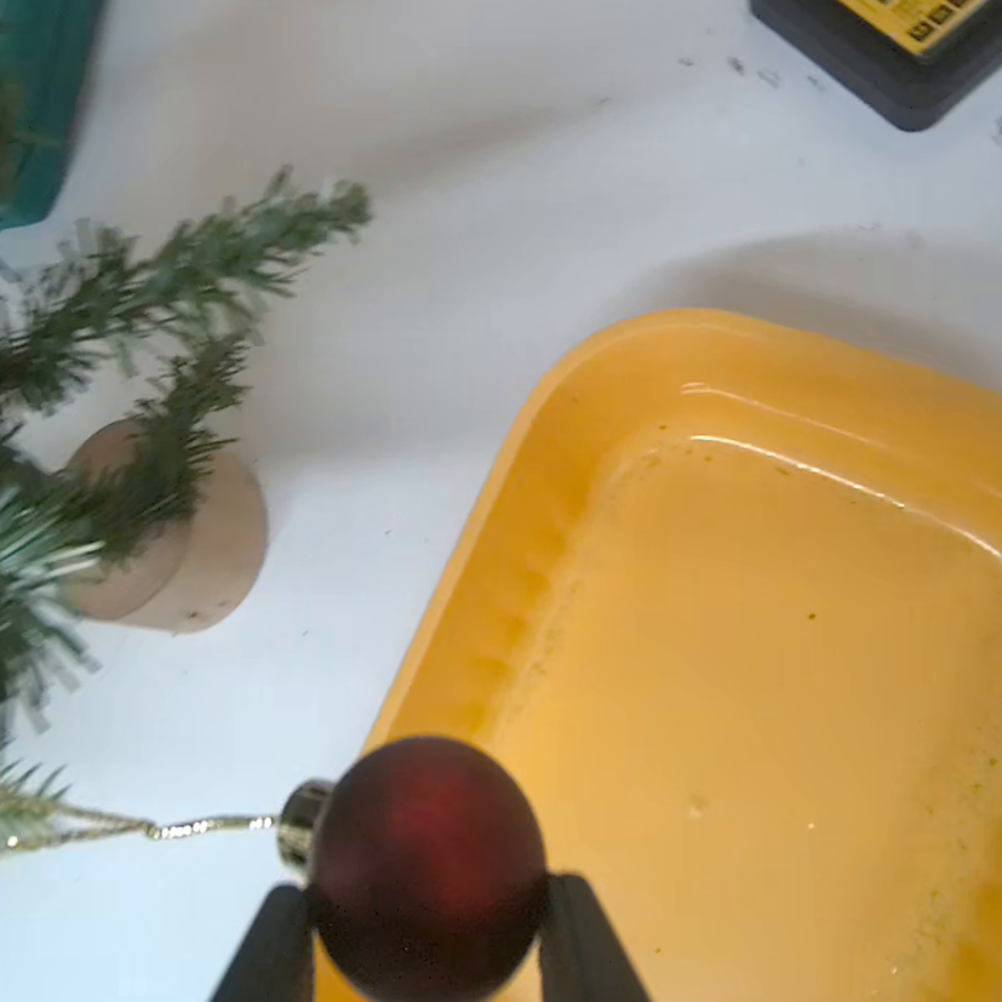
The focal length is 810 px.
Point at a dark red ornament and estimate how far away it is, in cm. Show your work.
Position in the image: (427, 853)
Endpoints: (309, 876), (547, 876)
Span in pixels = 547 - 309 = 238 px
Real span: about 2.7 cm
Distance from the camera = focal length * real span / span in pixels = 810 * 2.7 / 238 = 9.2 cm
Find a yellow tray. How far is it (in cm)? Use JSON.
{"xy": [822, 641], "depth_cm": 25.1}
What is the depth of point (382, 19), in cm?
39.4
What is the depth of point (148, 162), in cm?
44.4
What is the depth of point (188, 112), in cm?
43.9
